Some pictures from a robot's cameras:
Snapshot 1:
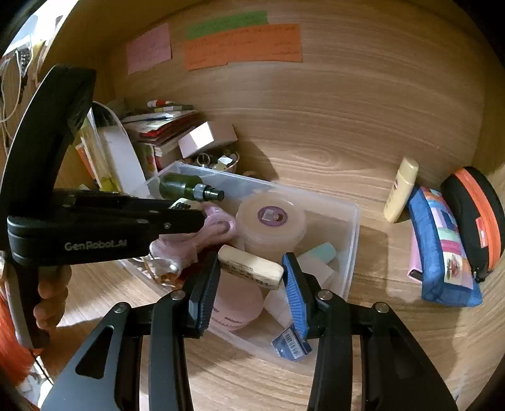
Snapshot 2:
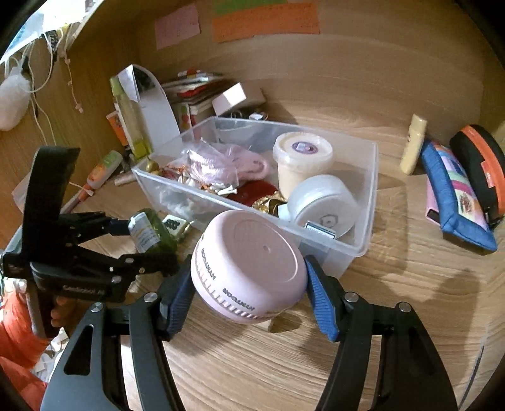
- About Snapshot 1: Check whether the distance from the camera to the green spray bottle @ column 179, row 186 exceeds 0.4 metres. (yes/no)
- No
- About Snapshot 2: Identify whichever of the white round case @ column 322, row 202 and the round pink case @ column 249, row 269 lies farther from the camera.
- The white round case is the farther one.
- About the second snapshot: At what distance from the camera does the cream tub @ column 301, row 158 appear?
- 0.187 metres, roughly.
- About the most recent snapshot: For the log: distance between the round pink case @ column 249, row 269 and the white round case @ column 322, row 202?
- ~0.095 metres
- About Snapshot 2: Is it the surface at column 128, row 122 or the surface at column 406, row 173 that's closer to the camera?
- The surface at column 406, row 173, I think.
